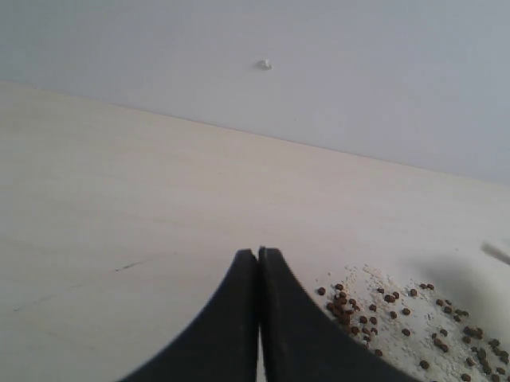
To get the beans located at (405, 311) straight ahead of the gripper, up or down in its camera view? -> down
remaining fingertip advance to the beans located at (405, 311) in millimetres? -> 241
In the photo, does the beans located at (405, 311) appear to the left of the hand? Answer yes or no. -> no
